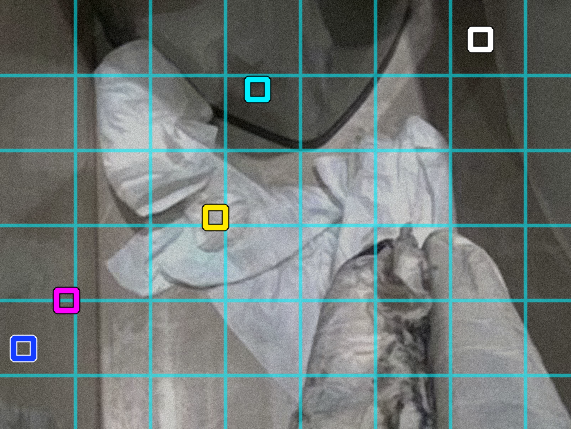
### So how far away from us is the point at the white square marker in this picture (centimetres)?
77.9 cm

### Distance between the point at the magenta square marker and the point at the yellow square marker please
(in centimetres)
14.2 cm

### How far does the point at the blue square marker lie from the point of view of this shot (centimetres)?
54.0 cm

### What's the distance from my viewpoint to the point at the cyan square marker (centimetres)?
68.2 cm

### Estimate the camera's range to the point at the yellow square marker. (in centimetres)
72.8 cm

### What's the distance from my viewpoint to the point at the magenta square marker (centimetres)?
64.0 cm

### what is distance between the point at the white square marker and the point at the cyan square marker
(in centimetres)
21.3 cm

